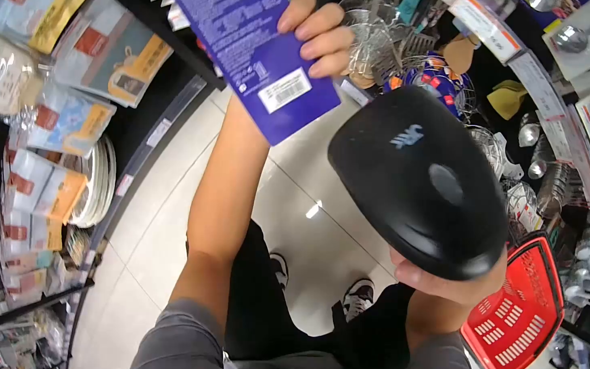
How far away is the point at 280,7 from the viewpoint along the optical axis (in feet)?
0.513

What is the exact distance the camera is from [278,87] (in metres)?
0.188

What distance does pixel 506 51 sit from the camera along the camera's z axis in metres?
0.182

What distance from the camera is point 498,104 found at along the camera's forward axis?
492mm

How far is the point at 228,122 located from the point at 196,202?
0.347 ft

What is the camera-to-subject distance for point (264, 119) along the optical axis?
19.9cm

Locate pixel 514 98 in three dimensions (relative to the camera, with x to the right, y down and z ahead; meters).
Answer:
(0.578, -0.245, 0.435)

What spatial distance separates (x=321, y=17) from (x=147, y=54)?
1.879 ft

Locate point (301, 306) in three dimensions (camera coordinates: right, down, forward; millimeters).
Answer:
(15, 391, 732)

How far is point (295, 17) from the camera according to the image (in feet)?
0.508

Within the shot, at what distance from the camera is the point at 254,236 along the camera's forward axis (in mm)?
485

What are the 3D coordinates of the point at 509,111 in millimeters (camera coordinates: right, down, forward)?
(593, -220, 479)

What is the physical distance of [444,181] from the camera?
85 mm

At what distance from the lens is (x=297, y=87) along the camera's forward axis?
19.3 centimetres
